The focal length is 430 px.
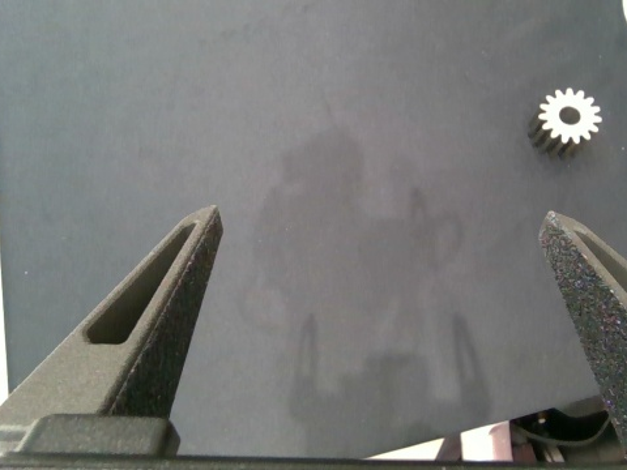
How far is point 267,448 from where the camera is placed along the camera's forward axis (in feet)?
0.95

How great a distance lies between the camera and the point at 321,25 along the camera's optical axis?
0.36m

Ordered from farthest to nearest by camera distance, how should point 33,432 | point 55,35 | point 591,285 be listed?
point 55,35
point 591,285
point 33,432

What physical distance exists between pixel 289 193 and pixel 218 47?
14.8cm

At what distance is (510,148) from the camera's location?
310mm

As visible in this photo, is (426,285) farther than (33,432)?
Yes

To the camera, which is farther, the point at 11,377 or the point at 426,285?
the point at 11,377

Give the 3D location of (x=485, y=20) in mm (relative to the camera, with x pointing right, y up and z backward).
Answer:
(142, 177, -337)

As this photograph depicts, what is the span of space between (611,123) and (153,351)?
1.162 ft

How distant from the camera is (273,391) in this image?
297 mm

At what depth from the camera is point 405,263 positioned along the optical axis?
0.30 meters

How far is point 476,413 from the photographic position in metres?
0.27

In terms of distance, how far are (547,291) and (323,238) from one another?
0.16 metres

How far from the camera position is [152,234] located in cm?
33.6

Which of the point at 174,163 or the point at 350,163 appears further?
the point at 174,163

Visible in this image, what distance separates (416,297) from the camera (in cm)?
29.6

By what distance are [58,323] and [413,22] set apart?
1.201 ft

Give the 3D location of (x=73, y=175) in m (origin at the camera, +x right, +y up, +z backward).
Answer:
(-0.193, 0.048, -0.357)

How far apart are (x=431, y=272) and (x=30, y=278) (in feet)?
1.00

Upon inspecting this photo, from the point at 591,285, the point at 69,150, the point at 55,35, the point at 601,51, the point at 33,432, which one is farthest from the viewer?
the point at 55,35

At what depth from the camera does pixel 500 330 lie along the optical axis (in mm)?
282

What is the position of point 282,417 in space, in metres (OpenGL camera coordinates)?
(-0.020, -0.125, -0.292)

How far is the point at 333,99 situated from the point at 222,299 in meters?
0.18
